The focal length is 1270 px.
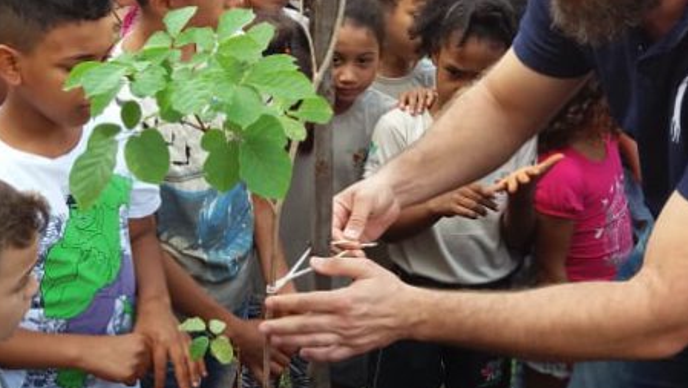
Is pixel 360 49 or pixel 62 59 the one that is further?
pixel 360 49

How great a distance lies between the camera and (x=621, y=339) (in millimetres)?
2350

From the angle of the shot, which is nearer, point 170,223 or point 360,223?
point 360,223

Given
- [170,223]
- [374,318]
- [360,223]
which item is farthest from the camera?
[170,223]

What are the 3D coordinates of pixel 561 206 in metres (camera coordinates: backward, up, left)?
(-3.45, -0.03, -0.58)

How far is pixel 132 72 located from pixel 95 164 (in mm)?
190

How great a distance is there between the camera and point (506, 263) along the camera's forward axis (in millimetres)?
3630

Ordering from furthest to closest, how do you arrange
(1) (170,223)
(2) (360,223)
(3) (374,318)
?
(1) (170,223), (2) (360,223), (3) (374,318)

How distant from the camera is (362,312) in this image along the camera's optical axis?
220 centimetres

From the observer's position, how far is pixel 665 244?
2.33 m

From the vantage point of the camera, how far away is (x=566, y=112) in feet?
11.4

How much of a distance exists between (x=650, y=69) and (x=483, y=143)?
512 mm

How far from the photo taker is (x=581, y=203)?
3.46 meters

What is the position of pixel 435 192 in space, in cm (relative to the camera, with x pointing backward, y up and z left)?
(-291, 0, -21)

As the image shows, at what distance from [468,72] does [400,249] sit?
533mm

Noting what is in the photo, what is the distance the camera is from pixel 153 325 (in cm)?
279

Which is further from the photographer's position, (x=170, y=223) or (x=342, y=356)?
(x=170, y=223)

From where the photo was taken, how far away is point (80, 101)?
8.69ft

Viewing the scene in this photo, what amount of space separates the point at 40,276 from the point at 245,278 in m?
0.83

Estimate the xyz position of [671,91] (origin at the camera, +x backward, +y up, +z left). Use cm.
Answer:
(-251, 20, -63)

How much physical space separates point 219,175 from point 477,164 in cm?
109

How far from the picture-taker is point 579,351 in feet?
7.76

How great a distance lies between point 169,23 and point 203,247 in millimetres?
1316
